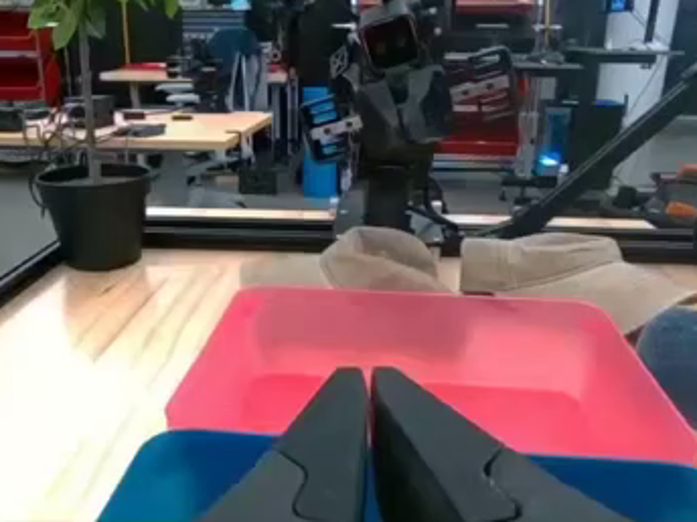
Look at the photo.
the spot at <35, 369> distance to camera: 49.3 cm
the spot at <136, 132> depth: 215.1 cm
dist the spot at <323, 264> to the spot at <327, 409>: 50.3 cm
closest to lens, the spot at <323, 264> or the spot at <327, 409>: The spot at <327, 409>
